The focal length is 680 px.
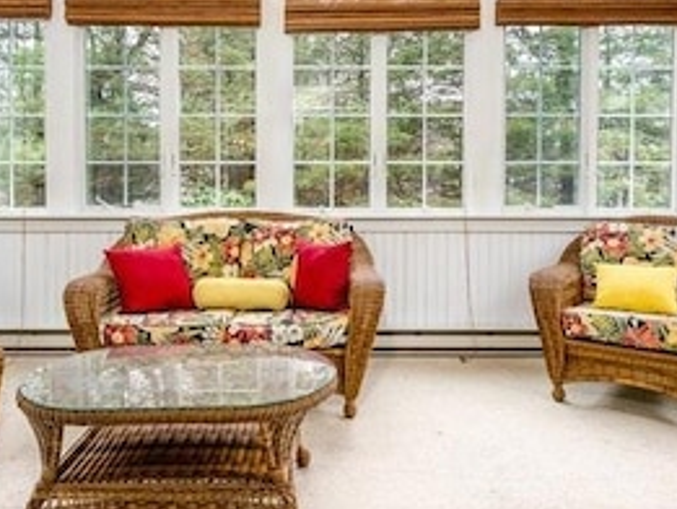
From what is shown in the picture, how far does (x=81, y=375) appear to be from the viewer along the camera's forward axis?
7.93 ft

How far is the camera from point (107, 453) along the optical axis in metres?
2.35

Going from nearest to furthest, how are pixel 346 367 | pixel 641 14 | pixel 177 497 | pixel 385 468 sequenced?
pixel 177 497, pixel 385 468, pixel 346 367, pixel 641 14

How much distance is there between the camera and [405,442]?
3044 millimetres

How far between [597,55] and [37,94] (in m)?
3.67

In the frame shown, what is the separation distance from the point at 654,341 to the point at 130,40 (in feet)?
11.5

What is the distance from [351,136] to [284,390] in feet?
8.24

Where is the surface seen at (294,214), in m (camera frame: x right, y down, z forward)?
(-0.29, -0.27, 4.26)

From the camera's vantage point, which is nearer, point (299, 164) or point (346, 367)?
point (346, 367)

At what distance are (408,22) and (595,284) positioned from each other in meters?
1.94

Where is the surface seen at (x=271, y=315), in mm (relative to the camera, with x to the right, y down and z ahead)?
(-349, 289, 3455)

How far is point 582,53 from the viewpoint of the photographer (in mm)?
4436

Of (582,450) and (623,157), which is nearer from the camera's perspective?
(582,450)

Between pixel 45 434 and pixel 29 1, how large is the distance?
3.13 m

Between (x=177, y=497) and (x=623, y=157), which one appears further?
(x=623, y=157)

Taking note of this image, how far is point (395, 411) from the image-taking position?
11.2 feet

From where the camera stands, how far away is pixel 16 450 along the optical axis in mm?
2879

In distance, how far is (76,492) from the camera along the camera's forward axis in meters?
2.10

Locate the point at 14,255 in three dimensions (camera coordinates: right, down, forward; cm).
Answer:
(-209, -1, 432)

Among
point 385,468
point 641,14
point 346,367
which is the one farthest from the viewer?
point 641,14

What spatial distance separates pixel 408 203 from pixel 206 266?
56.3 inches

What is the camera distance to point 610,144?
176 inches

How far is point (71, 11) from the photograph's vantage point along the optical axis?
417 cm
